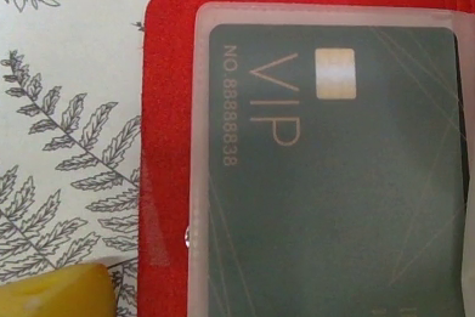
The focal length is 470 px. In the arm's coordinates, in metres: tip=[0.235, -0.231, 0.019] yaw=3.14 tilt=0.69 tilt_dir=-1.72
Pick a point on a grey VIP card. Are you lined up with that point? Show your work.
Grey VIP card: pixel (339, 219)
Spot straight below the gripper: (315, 283)
Offset right in the picture ≈ 0.005 m
Offset up in the picture ≈ 0.013 m
Picture right, in the arm's axes = (cos(yaw), sin(yaw)) = (cos(3.14), sin(3.14)) = (-1.000, 0.002)
Picture up, in the arm's axes = (-sin(yaw), cos(yaw)) = (-0.002, -1.000)
Move = offset right * picture right + offset up * picture up = 0.005 * (-1.000, 0.002) + 0.013 * (-0.002, -1.000) = (-0.005, -0.013) m
Goal = tip + move = (0.235, -0.231) + (-0.005, -0.013) = (0.230, -0.244) m
Length of the move = sqrt((-0.005)^2 + (-0.013)^2) = 0.014 m
Lined up (within 0.02 m)? 0.014 < 0.02, so yes
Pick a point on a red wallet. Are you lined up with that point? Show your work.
Red wallet: pixel (168, 181)
Spot straight below the gripper: (315, 283)
Offset right in the picture ≈ -0.030 m
Offset up in the picture ≈ 0.021 m
Picture right, in the arm's axes = (cos(yaw), sin(yaw)) = (cos(3.14), sin(3.14)) = (-1.000, 0.002)
Picture up, in the arm's axes = (-sin(yaw), cos(yaw)) = (-0.002, -1.000)
Move = offset right * picture right + offset up * picture up = -0.030 * (-1.000, 0.002) + 0.021 * (-0.002, -1.000) = (0.030, -0.021) m
Goal = tip + move = (0.235, -0.231) + (0.030, -0.021) = (0.265, -0.252) m
Length of the move = sqrt(0.030^2 + (-0.021)^2) = 0.037 m
Lined up (within 0.02 m)? 0.037 >= 0.02, so no
